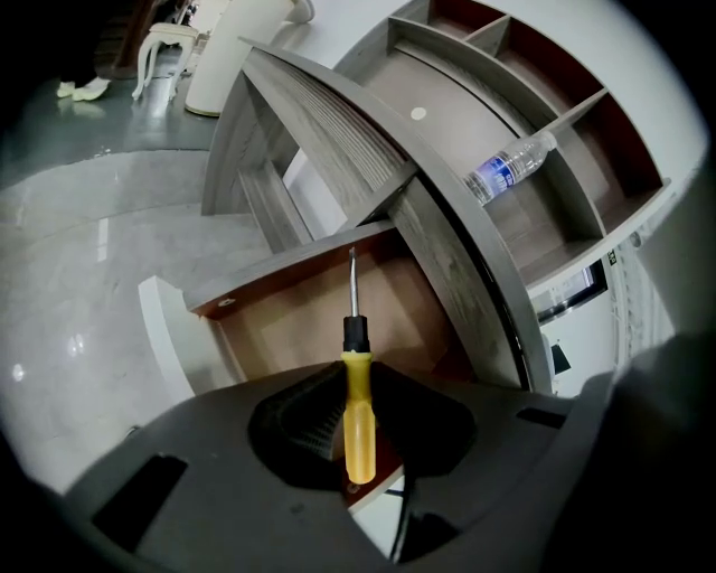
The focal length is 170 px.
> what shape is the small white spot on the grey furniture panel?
round
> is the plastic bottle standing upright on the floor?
no, it's lying on the grey furniture.
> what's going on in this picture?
a gripper is holding a yellow-handled screwdriver over an open drawer in a grey wood-grain piece of furniture, with a plastic bottle lying on a shelf nearby.
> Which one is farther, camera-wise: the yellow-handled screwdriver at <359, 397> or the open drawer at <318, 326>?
the open drawer
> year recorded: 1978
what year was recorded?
1978
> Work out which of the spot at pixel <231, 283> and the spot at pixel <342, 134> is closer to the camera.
the spot at pixel <231, 283>
